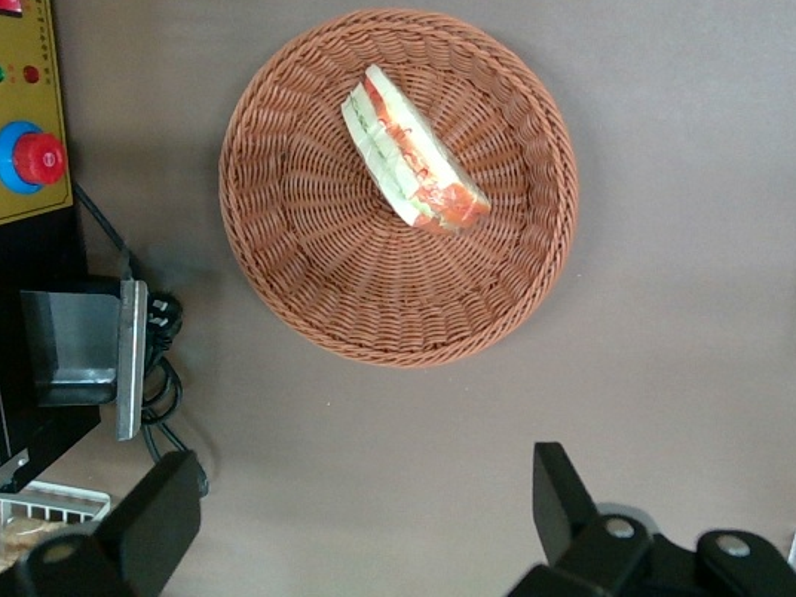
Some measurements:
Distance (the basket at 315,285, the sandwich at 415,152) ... 18.9 cm
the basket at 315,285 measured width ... 28.9 cm
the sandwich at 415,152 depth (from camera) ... 39.8 cm
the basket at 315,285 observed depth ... 52.4 cm
